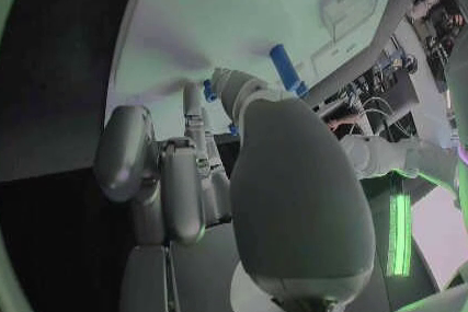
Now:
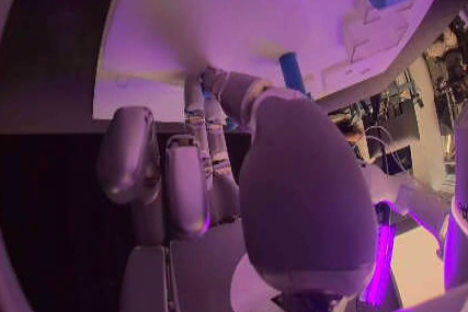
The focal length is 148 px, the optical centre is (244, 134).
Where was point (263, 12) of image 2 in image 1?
[251, 14]
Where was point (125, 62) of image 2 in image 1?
[136, 80]
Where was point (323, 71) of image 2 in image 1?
[312, 57]
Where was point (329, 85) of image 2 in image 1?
[320, 70]
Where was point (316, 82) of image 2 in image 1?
[307, 69]
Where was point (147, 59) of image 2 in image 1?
[156, 74]
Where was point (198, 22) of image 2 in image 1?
[199, 33]
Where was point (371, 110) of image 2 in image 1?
[366, 87]
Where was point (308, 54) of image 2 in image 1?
[295, 43]
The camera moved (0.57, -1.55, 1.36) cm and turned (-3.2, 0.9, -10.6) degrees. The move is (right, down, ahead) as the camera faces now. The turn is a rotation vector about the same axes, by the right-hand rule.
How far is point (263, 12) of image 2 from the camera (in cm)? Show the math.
Match in image 1: (251, 14)
Lens distortion: too large to triangulate
Depth by eye ≈ 8.8 cm
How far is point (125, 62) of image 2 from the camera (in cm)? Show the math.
Match in image 1: (136, 80)
Lens distortion: too large to triangulate
Depth by eye ≈ 8.8 cm
